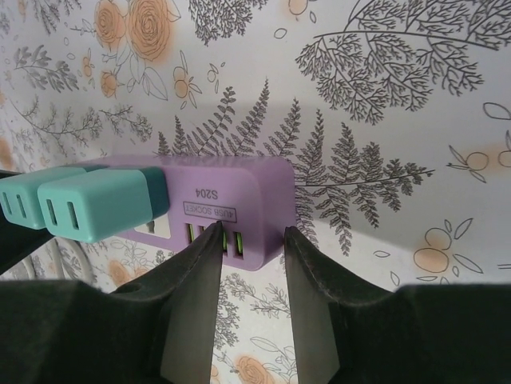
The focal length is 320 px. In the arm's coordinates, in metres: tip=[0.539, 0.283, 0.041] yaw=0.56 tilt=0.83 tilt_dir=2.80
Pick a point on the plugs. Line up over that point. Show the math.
Plugs: pixel (95, 204)
Where the gripper would land: (253, 231)
Offset right in the picture ≈ -0.047 m
Offset up in the picture ≈ 0.018 m
Picture right, in the arm's axes = (cos(yaw), sin(yaw)) = (cos(0.56), sin(0.56)) = (0.847, 0.531)
Picture up, in the arm's axes = (-sin(yaw), cos(yaw)) = (-0.531, 0.847)
Move = offset right × picture right + offset up × picture up = -0.047 × (0.847, 0.531) + 0.018 × (-0.531, 0.847) = (-0.049, -0.010) m
Target = tip + move = (0.539, 0.283) + (-0.049, -0.010) = (0.490, 0.273) m
Length of the move = √((-0.049)² + (-0.010)²) = 0.050 m
Lined up to begin with (within 0.02 m)? 0.050 ≥ 0.02, so no
